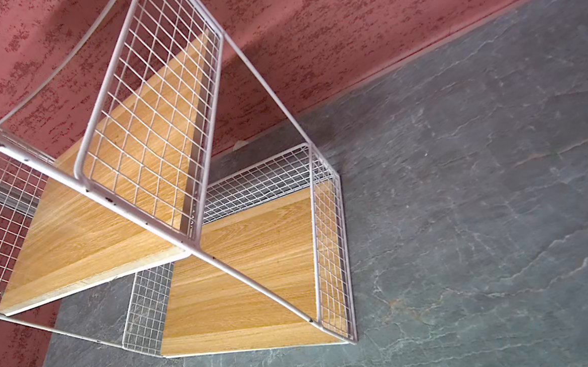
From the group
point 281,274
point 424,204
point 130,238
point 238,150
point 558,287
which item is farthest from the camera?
point 238,150

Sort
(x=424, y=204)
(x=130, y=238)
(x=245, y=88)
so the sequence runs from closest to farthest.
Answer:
(x=130, y=238) < (x=424, y=204) < (x=245, y=88)

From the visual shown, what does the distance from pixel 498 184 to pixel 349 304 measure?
0.182 metres

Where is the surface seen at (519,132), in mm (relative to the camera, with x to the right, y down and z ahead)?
(217, -45, 389)

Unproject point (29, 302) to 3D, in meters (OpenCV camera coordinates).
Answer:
(-0.245, 0.103, 0.271)

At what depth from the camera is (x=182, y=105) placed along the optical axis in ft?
0.824

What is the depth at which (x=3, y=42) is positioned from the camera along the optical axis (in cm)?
43.8

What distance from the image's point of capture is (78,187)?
0.131 metres

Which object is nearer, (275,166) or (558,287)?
(558,287)

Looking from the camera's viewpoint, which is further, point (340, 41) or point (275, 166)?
point (275, 166)

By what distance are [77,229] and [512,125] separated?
0.433m

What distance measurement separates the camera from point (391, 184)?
43.0 centimetres

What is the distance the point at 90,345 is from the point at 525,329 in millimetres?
668

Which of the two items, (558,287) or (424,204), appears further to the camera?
(424,204)

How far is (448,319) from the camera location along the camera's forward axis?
338mm

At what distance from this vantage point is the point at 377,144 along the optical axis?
46.7 centimetres

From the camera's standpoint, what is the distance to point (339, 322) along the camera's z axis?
0.358m

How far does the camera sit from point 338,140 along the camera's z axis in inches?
19.82

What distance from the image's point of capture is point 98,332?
592 millimetres

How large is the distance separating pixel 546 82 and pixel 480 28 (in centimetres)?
11.0

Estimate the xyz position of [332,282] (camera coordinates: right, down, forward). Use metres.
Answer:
(0.038, 0.101, 0.377)

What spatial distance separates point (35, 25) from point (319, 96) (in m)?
0.422

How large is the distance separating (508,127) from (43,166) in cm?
41.8
